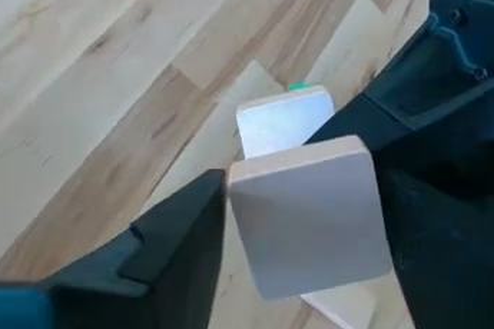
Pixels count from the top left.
fingertips → the pale wooden block at (x=308, y=215):
0.5 inches.
